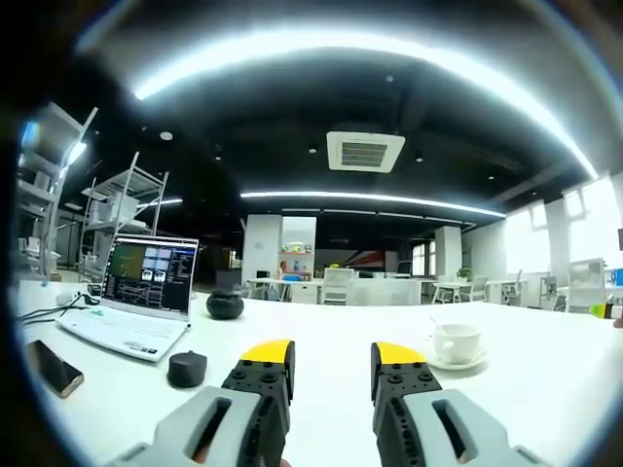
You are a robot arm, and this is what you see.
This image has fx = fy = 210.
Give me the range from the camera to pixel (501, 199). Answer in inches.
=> The camera is 132.1 in from pixel (501, 199).
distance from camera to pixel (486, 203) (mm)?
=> Looks like 3694 mm.
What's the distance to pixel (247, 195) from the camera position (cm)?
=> Depth: 418.7 cm.
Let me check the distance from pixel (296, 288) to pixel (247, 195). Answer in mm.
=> Straight line: 2429 mm.
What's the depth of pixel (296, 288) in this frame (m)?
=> Approximately 3.195 m.
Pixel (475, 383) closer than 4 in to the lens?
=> no
